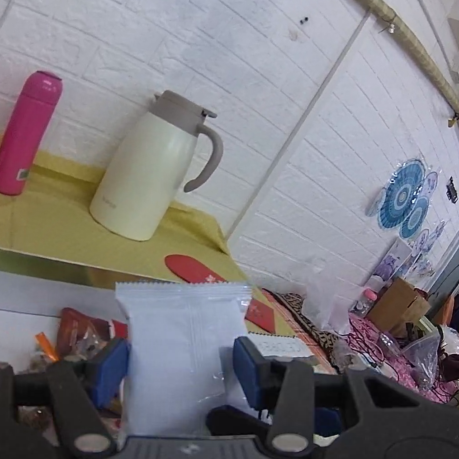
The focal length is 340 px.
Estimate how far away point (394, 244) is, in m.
1.291
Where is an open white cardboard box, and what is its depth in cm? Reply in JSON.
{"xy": [11, 297], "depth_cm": 27.2}
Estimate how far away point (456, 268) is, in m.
2.031
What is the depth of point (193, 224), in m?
0.743
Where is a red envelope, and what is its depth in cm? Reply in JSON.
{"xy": [191, 270], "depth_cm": 59.5}
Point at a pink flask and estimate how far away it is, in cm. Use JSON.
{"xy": [26, 134], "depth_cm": 43.2}
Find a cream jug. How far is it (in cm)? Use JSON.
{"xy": [155, 166], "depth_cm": 53.0}
